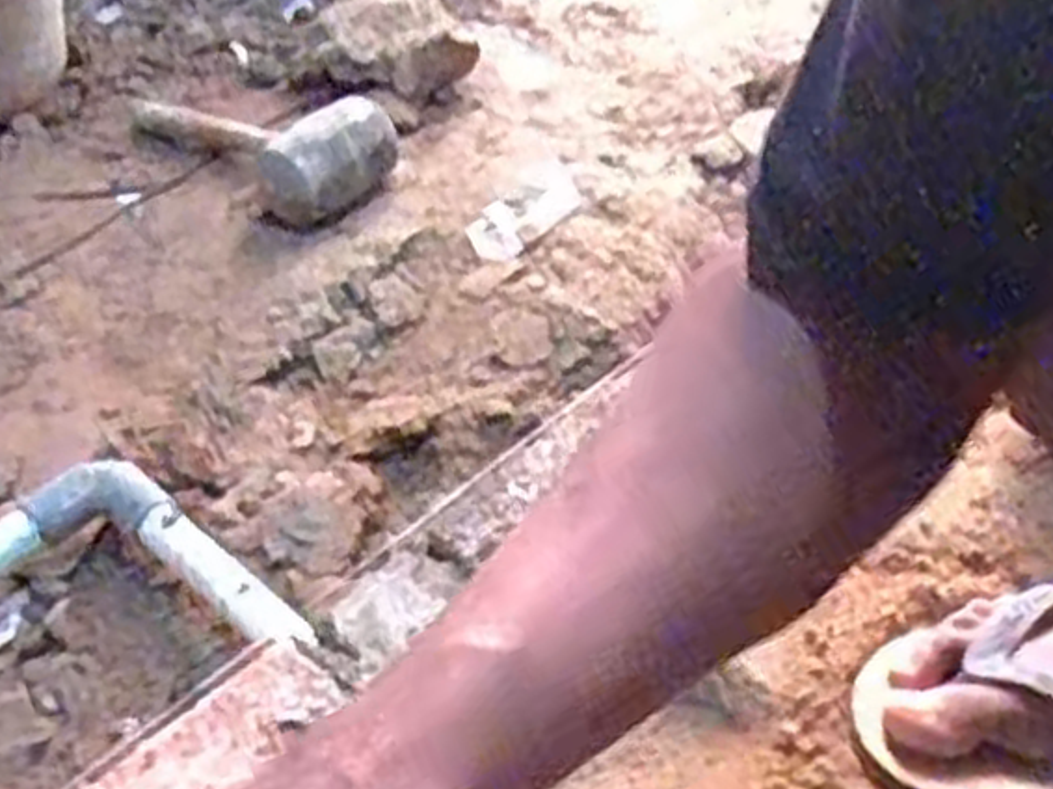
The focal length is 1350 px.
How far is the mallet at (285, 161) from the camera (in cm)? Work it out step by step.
Edges: (135, 127), (391, 120)
Actual size ≈ 21.0 cm
Apparent size = √((391 - 135)² + (127 - 120)²) = 256 px
Distance from the camera = focal length × actual size / apparent size = 1350 × 21.0 / 256 = 110.7 cm
